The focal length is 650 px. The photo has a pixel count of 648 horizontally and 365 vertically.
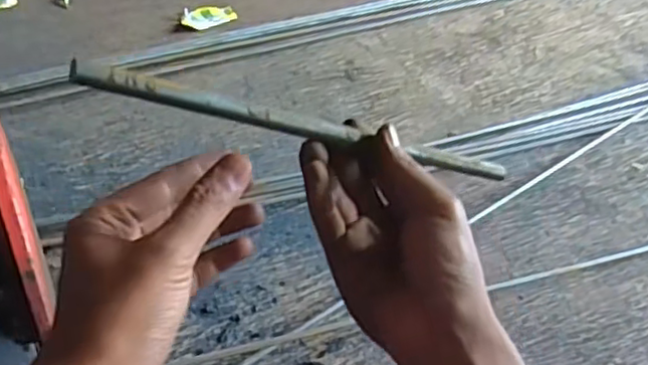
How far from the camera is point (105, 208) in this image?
0.291 meters

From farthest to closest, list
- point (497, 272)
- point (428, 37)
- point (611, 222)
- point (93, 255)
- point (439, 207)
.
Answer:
1. point (428, 37)
2. point (611, 222)
3. point (497, 272)
4. point (439, 207)
5. point (93, 255)

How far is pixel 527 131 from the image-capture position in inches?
61.29

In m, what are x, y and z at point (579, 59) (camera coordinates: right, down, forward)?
(0.654, -0.312, 1.833)

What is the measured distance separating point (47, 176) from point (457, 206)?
3.369 feet

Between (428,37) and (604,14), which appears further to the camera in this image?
(604,14)

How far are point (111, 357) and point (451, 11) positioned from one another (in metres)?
1.887

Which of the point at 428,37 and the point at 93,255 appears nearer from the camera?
the point at 93,255

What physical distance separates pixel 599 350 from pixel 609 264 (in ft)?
0.674

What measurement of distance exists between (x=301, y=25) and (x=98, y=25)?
0.522 meters

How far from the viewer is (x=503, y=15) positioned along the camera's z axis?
2.022m

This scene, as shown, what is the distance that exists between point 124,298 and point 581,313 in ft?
3.448

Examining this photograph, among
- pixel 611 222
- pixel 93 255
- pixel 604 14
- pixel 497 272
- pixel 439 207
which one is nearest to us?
pixel 93 255

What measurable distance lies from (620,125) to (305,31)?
777mm

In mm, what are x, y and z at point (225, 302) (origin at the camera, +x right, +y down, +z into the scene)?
(-164, 197, 1046)

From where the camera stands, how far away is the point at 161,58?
5.111 ft

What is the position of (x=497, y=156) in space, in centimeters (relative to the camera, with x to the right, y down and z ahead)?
(35.7, -5.0, 143.3)

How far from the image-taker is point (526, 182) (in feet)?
4.565

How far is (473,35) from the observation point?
74.85 inches

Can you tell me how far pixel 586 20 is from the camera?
2047mm

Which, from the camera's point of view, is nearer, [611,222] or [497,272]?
[497,272]

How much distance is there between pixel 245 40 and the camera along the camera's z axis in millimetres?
1664

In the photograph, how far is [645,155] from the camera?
1531 mm
